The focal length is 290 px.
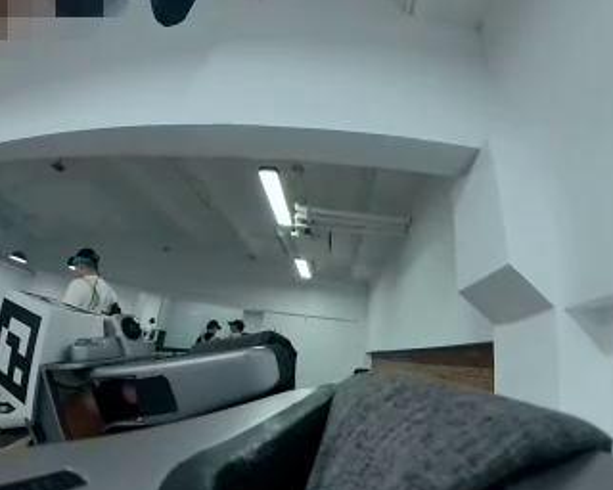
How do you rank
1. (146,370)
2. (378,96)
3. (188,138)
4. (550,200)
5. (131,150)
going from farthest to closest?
(131,150)
(188,138)
(378,96)
(550,200)
(146,370)

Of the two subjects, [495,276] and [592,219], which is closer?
[592,219]

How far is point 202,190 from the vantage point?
14.400 ft

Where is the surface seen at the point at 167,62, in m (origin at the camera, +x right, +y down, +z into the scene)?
(-0.842, -1.077, 1.489)

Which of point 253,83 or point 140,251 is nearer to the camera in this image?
point 253,83

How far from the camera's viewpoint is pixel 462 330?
5.135 ft

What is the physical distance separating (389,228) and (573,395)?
9.763 ft

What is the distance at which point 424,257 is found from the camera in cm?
262.7

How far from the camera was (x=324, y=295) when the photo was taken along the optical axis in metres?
6.056

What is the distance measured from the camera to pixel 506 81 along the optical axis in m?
1.110

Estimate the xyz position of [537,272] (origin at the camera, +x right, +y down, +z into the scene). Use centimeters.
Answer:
(72.5, 8.9, 74.8)

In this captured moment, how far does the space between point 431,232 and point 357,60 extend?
5.432 ft

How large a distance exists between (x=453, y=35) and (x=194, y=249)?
6263mm

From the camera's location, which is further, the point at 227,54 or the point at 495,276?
the point at 227,54

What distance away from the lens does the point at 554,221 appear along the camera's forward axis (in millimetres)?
781

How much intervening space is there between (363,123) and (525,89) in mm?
741

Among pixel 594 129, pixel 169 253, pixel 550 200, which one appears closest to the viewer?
pixel 594 129

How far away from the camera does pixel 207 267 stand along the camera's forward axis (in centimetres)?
631.1

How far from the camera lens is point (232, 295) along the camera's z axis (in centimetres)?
611.5

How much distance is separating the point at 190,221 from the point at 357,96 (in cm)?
483.0

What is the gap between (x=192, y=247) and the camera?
21.221 ft

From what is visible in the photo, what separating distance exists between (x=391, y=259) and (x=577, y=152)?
3.729 meters

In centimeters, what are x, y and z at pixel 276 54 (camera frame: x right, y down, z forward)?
(-17.6, -102.2, 139.6)
